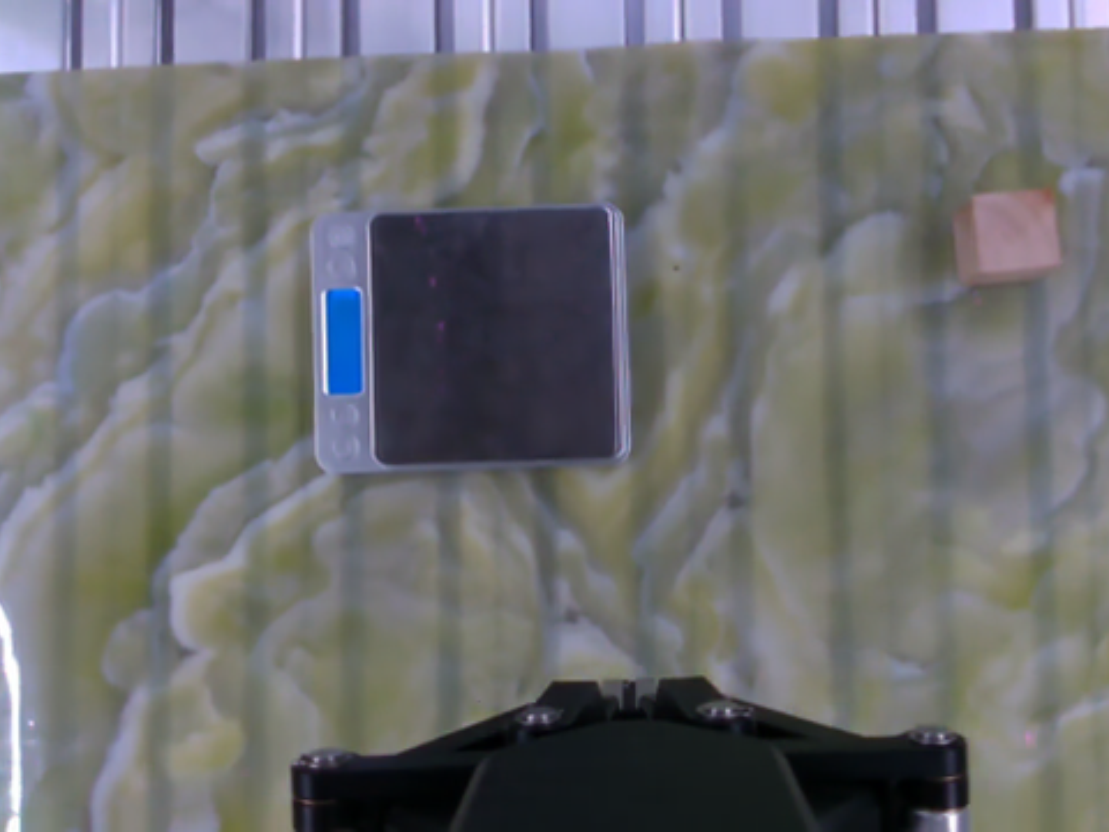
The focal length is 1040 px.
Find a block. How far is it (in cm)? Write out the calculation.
Location: (1008, 239)
Endpoints: (1002, 193), (1010, 280)
Size in the image = √((1010 − 1002)² + (280 − 193)²) = 87 px
Physical size ≈ 3.3 cm
Depth = focal length × physical size / size in the image = 1040 × 3.3 / 87 = 39.4 cm
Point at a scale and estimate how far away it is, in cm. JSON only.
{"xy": [472, 338], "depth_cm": 41.9}
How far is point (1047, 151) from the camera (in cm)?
42.9
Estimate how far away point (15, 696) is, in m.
0.436
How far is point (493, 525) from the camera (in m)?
0.432
